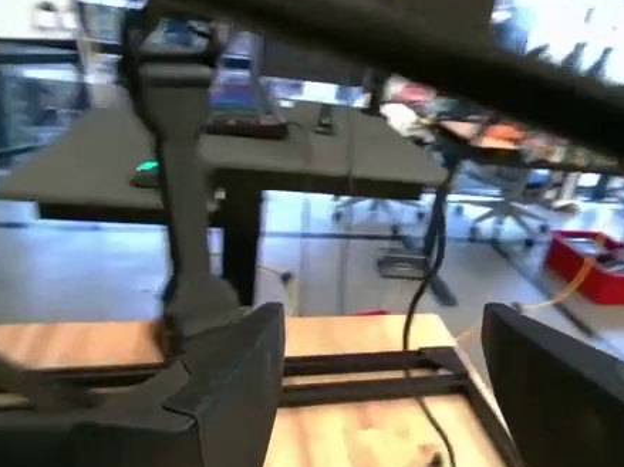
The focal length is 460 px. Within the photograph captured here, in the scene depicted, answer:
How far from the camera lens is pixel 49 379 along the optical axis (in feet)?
1.77

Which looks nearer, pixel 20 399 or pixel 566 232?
pixel 20 399

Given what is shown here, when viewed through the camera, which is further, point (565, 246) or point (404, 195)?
point (565, 246)

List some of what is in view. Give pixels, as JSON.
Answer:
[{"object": "thin cord", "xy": [429, 274]}]

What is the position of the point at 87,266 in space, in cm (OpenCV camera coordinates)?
(-104.4, 15.4, 220.6)

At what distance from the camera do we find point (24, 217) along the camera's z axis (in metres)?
2.56

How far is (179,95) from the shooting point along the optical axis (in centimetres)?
45.4

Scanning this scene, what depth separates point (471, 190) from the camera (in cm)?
336.0

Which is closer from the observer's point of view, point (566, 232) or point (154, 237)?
point (154, 237)

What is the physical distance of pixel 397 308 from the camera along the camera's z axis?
7.152 feet

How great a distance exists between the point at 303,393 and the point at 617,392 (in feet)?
1.86

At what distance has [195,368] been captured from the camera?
73 mm

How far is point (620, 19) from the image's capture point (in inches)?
132.15

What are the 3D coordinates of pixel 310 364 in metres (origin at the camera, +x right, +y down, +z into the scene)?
(-0.001, 0.182, 0.638)

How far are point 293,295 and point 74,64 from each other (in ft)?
6.00

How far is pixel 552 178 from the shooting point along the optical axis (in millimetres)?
3157

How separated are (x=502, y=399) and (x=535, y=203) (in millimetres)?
3607

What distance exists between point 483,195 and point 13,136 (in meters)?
3.10
